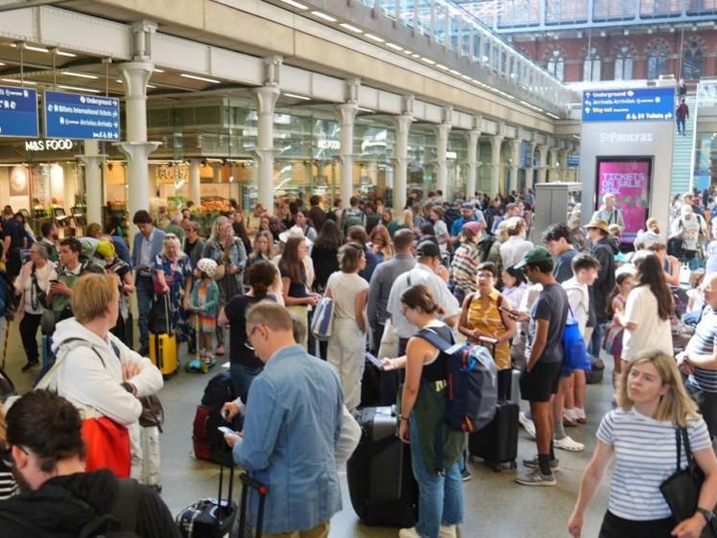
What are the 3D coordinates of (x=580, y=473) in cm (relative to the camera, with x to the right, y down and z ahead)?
(177, 163, 591)

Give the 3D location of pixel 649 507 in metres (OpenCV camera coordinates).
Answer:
(1.26, 1.04, 3.23)

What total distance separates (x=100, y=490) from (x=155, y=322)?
6.52 metres

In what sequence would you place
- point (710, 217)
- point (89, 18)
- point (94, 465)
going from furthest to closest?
1. point (710, 217)
2. point (89, 18)
3. point (94, 465)

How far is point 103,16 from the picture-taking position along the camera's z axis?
33.5 ft

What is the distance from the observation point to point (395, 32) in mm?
17885

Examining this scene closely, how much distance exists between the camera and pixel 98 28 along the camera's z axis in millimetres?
10054

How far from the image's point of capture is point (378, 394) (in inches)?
268

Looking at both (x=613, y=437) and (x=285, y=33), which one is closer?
(x=613, y=437)

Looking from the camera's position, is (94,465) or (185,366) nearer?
(94,465)

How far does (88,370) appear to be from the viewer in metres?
3.15

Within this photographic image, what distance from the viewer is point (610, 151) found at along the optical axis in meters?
14.8

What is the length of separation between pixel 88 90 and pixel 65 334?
16.4m

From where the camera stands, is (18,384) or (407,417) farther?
(18,384)

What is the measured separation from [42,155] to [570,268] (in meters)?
17.9

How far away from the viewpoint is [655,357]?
10.8 feet

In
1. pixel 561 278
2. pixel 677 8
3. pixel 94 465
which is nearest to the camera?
pixel 94 465

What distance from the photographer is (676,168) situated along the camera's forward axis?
112 ft

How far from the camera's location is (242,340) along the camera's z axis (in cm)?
562

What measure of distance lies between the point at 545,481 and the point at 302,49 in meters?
10.9

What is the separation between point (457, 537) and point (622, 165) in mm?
11640

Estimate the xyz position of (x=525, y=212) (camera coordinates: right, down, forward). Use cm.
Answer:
(481, -162, 2138)

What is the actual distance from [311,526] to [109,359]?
1179mm
